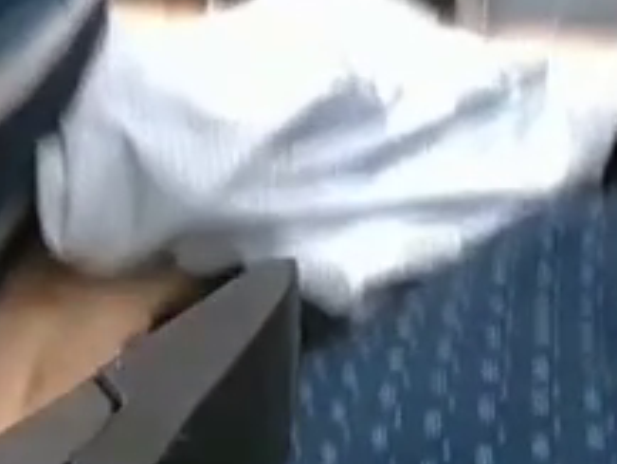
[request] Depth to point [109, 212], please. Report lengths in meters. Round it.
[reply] 0.41m
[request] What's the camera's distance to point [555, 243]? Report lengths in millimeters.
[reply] 343mm
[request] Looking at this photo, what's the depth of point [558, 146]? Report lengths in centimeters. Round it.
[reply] 43cm
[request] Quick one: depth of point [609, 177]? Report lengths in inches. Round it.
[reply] 18in
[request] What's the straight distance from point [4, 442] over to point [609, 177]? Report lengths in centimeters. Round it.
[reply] 44cm
